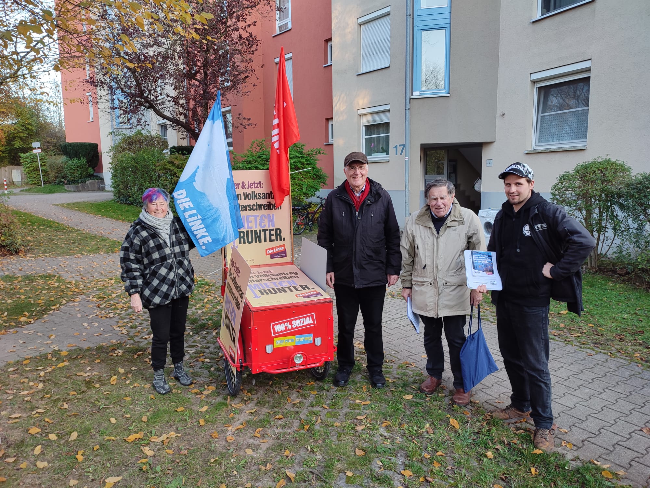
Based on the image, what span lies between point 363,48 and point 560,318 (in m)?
11.7

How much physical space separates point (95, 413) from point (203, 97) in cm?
1194

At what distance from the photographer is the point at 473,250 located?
3475 millimetres

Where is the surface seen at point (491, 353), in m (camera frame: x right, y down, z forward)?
(1.91, 1.25, 5.08)

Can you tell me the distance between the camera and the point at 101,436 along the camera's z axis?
341cm

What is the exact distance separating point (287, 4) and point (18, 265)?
14894 millimetres

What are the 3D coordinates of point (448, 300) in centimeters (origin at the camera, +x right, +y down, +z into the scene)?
(103, 47, 370)

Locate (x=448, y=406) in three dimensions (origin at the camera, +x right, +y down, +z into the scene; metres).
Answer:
(1.06, 1.40, 3.83)

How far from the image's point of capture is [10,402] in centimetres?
395

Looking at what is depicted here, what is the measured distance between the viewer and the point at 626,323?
18.4 ft

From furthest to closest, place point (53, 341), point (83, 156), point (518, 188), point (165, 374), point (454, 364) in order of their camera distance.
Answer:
point (83, 156) > point (53, 341) > point (165, 374) > point (454, 364) > point (518, 188)

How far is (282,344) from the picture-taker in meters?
3.78

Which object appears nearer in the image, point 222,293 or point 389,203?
point 389,203

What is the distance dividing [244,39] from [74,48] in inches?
320

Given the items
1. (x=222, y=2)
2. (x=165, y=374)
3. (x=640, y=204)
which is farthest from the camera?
(x=222, y=2)

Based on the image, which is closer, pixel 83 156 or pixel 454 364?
pixel 454 364

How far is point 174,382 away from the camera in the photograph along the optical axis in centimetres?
434

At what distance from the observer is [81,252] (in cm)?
1102

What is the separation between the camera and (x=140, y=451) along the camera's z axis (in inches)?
127

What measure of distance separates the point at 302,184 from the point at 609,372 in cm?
1036

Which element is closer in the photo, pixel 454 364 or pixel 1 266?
pixel 454 364

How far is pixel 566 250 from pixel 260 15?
18.5 meters

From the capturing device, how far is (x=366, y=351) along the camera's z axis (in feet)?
14.0
